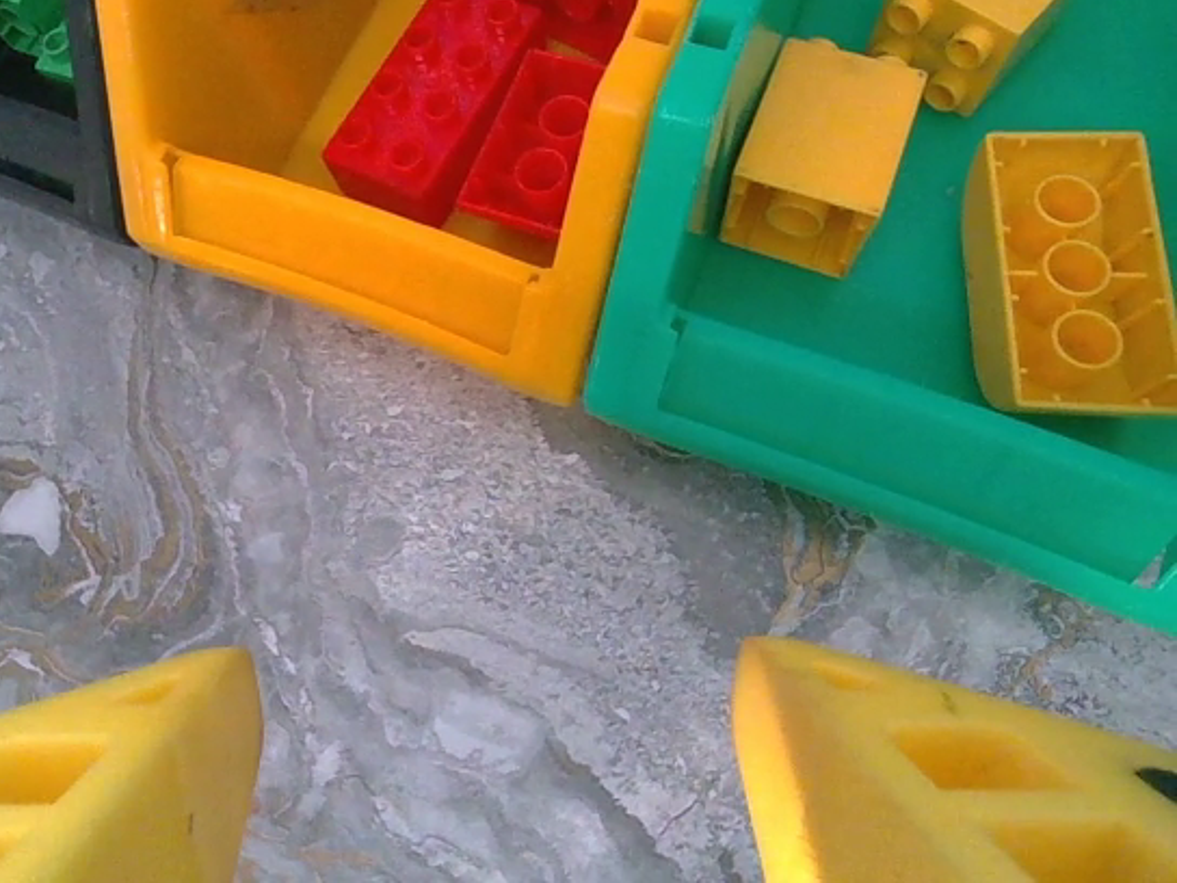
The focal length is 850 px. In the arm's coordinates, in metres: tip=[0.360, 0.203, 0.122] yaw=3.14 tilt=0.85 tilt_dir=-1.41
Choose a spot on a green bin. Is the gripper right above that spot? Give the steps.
Green bin: at (831, 407)
Where the gripper would land: (579, 700)
Offset right in the picture: about 0.053 m
Offset up in the picture: about 0.048 m
Picture right, in the arm's axes = (cos(yaw), sin(yaw)) = (cos(3.14), sin(3.14)) = (-1.000, 0.002)
Picture up, in the arm's axes = (-sin(yaw), cos(yaw)) = (-0.002, -1.000)
Move = offset right * picture right + offset up * picture up = 0.053 * (-1.000, 0.002) + 0.048 * (-0.002, -1.000) = (-0.053, -0.048) m
Target = tip + move = (0.360, 0.203) + (-0.053, -0.048) = (0.307, 0.155) m
Distance to move = sqrt((-0.053)^2 + (-0.048)^2) = 0.072 m
Lined up (within 0.02 m)? 0.072 >= 0.02, so no
